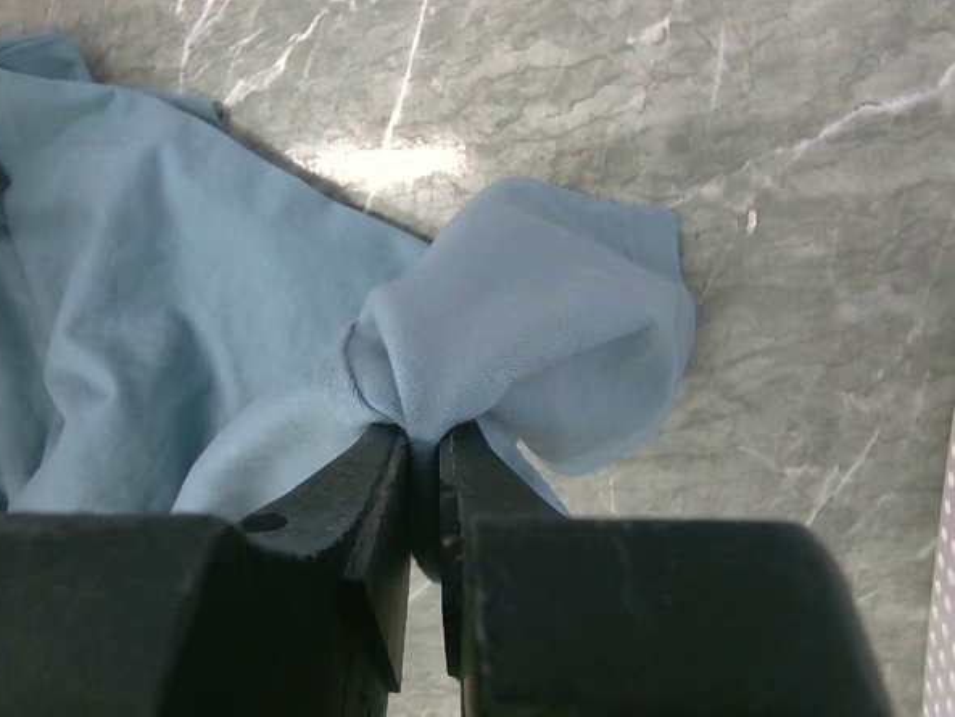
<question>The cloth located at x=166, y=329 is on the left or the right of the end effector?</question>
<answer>Left</answer>
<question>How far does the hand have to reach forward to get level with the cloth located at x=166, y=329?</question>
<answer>105 mm</answer>
